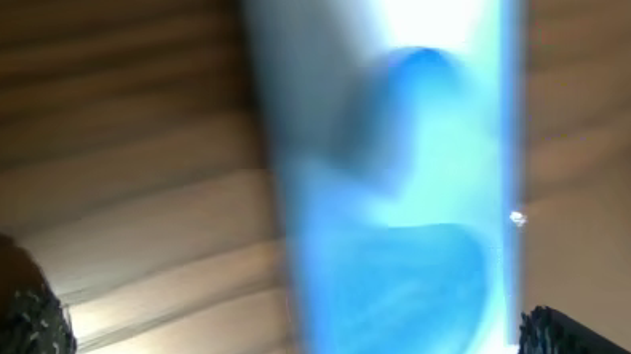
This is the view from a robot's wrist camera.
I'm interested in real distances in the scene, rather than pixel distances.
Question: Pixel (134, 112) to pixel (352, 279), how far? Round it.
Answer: approximately 7 centimetres

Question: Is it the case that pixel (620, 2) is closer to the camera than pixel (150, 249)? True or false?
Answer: false

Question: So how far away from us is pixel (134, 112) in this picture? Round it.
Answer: approximately 10 centimetres

